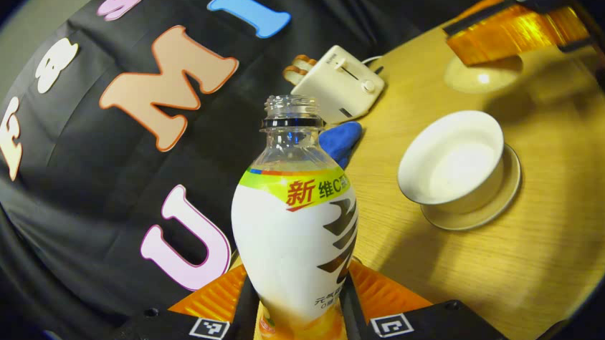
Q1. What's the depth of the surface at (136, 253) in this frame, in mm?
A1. Around 511 millimetres.

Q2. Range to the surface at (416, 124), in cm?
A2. Somewhere near 30 centimetres.

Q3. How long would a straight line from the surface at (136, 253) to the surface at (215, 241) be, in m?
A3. Around 0.28 metres.

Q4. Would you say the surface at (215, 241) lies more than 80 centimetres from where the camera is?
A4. No.

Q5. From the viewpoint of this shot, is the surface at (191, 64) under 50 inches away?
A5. Yes.

